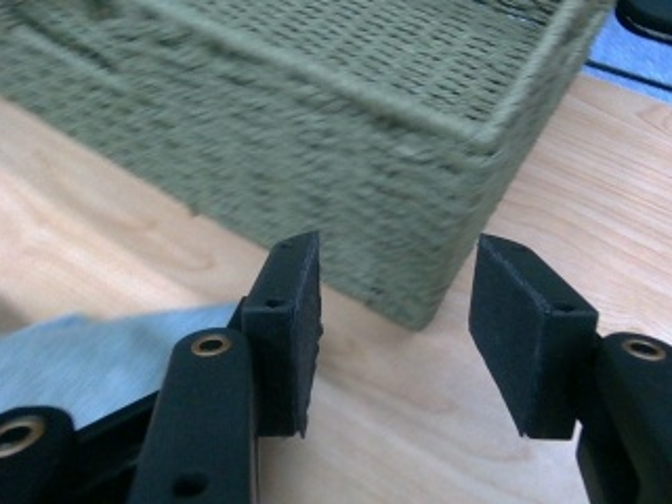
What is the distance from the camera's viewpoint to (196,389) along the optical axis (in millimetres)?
62

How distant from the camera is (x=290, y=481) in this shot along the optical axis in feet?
0.590

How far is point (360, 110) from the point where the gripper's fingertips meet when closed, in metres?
0.049

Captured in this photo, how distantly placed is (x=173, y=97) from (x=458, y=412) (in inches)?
6.78

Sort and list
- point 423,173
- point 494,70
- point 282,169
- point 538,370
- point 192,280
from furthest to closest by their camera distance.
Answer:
1. point 494,70
2. point 192,280
3. point 282,169
4. point 423,173
5. point 538,370

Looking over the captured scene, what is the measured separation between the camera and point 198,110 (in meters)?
0.175

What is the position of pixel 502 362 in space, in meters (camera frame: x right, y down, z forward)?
(0.032, 0.021, 0.087)

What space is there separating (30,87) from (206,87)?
167 mm

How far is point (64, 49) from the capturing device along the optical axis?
205 mm

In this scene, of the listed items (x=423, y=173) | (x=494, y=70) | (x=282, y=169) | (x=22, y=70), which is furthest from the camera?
(x=494, y=70)

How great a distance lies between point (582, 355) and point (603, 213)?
0.670 feet

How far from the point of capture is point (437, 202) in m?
0.135

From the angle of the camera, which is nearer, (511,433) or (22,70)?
(511,433)

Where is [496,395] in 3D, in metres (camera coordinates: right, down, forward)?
(0.069, 0.062, 0.194)

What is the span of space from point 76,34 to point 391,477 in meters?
0.218

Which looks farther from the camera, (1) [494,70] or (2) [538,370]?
(1) [494,70]

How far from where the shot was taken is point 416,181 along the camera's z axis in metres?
0.135

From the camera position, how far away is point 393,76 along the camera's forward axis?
11.73 inches

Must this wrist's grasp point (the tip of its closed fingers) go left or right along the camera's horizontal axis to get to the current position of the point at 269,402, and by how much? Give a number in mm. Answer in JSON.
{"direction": "left", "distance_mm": 24}

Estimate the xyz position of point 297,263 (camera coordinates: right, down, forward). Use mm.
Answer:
(-8, 2, 91)

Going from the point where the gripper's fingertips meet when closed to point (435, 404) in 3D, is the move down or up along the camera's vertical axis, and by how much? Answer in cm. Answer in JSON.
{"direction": "down", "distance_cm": 5.9}

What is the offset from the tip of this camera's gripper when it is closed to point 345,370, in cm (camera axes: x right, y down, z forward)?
(-0.9, 4.6, 9.0)

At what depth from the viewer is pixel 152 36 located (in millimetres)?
156

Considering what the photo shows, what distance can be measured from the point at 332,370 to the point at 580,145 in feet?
0.658

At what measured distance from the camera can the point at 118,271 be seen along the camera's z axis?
0.232m

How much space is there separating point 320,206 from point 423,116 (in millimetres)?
68

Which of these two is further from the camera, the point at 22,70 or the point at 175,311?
the point at 22,70
